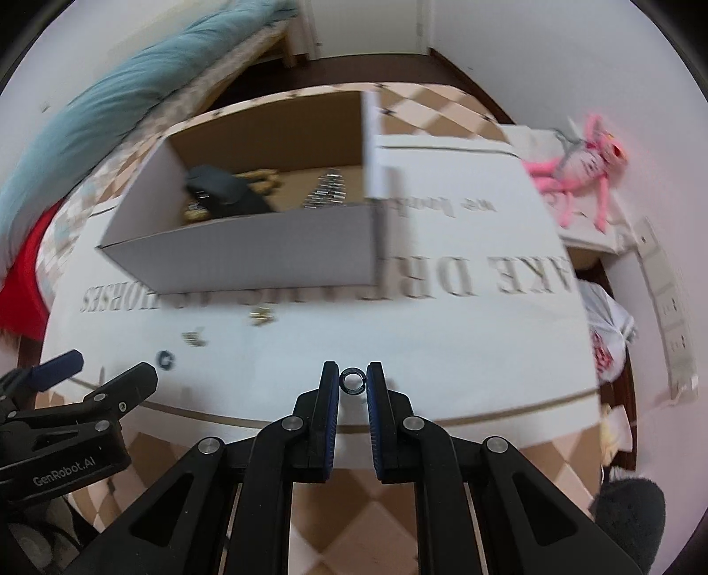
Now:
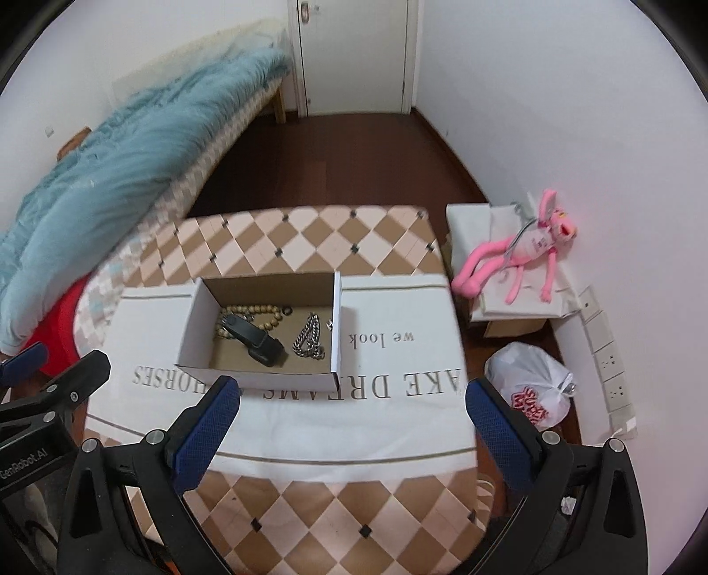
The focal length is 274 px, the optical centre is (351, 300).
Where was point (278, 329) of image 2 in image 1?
[276, 197]
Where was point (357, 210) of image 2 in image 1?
[385, 84]
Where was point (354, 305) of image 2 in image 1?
[396, 165]
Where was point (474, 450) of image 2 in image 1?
[597, 393]
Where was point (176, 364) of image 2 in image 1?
[98, 245]
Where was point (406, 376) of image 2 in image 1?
[493, 261]
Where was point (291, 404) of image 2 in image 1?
[288, 310]
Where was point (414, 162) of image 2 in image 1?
hidden
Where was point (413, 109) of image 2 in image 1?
[431, 50]
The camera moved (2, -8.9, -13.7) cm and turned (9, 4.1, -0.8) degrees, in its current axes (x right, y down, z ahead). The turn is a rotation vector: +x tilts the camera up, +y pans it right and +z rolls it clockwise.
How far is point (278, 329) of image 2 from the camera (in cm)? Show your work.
Match in image 1: (276, 197)
Lens distortion: too large to triangulate
Depth by eye ≈ 34.7 cm
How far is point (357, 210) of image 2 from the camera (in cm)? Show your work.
Match in image 1: (385, 84)
Lens distortion: too large to triangulate
Depth by eye ≈ 47.1 cm
